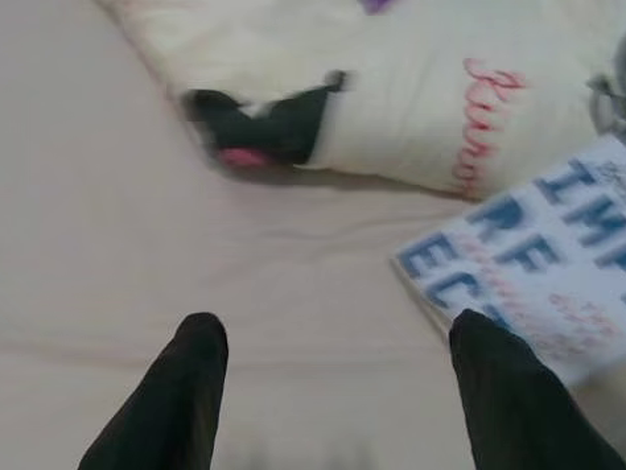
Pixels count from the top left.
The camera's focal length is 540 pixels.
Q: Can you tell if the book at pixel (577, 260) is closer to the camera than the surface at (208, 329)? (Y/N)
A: N
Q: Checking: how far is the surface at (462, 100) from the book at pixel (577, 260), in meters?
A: 0.144 meters
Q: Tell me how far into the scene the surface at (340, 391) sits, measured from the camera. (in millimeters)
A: 366 millimeters
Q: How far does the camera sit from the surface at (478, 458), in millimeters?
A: 93 millimeters
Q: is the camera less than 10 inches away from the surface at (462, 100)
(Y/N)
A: N
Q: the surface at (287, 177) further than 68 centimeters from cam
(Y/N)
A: N
